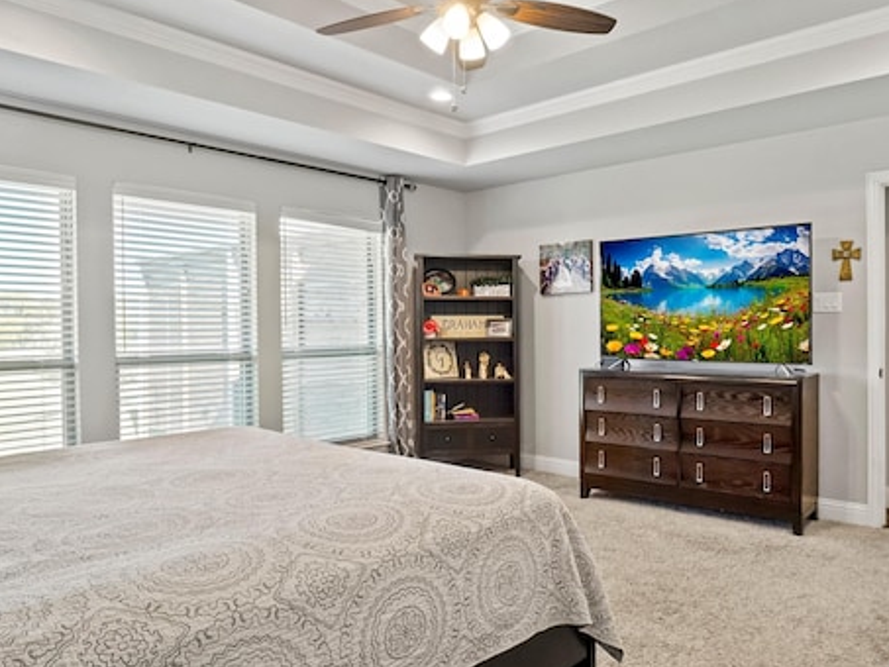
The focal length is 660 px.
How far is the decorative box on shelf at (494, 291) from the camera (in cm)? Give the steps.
Edge pixels: (472, 290), (510, 290)
True size ≈ 30.7 cm
Apparent size = 510 - 472 = 38 px
Depth = focal length × true size / apparent size = 660 × 30.7 / 38 = 533.2 cm
